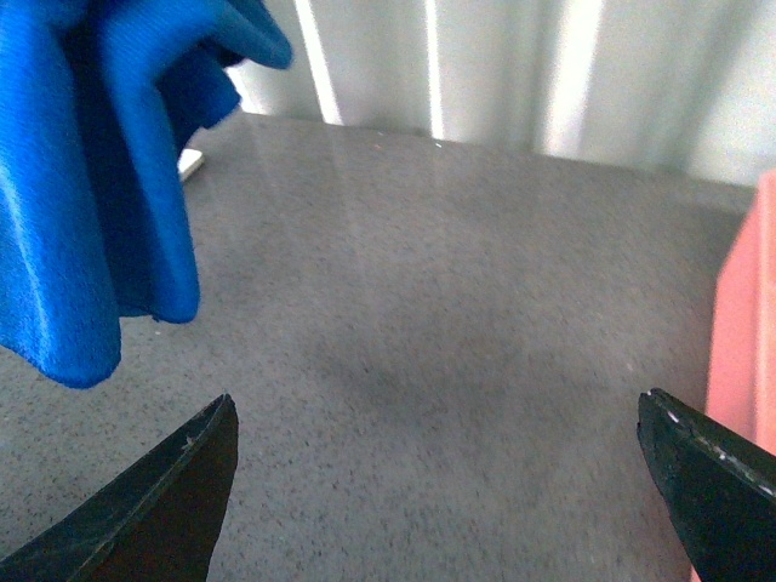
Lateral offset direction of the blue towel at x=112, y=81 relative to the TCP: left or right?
left

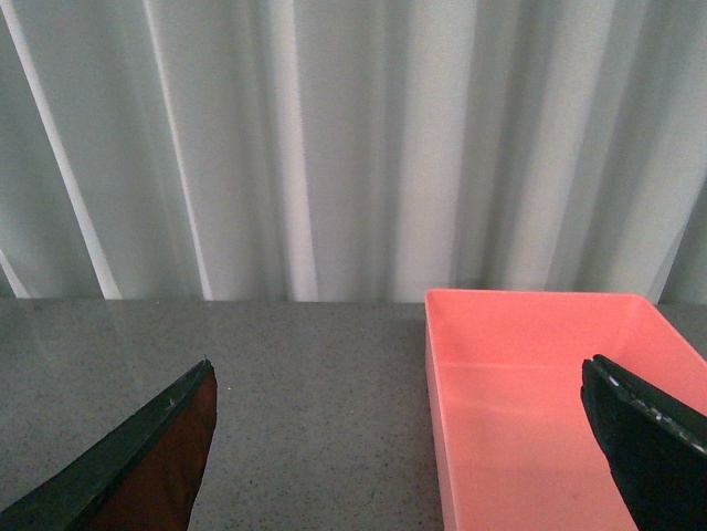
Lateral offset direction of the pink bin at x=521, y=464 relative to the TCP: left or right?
right

